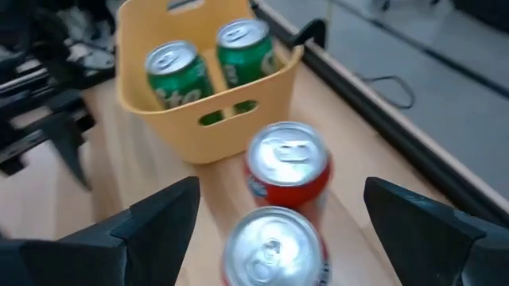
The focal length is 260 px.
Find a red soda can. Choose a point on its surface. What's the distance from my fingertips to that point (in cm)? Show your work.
Where the fingertips would meet: at (284, 189), depth ≈ 10.9 cm
Red soda can: at (274, 253), depth ≈ 12.9 cm
Ahead = object depth - fingertip depth = 12.9 - 10.9 = 2.0 cm
Right of the fingertips ≈ -0.3 cm
Down from the fingertips ≈ 3.6 cm
Distance = √(ahead² + right² + down²) = √(2.0² + (-0.3)² + 3.6²) = 4.1 cm
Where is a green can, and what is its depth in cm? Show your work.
Pixel: (246, 58)
Opposite edges: (219, 58), (271, 42)
Size in the image = √((271 - 219)² + (58 - 42)²) = 54 px
True size ≈ 5.4 cm
Depth = focal length × true size / size in the image = 260 × 5.4 / 54 = 26.0 cm
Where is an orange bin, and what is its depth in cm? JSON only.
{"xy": [153, 25], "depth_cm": 40.9}
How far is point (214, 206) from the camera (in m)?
0.28
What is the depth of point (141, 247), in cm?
6.4
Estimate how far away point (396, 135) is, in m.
0.29
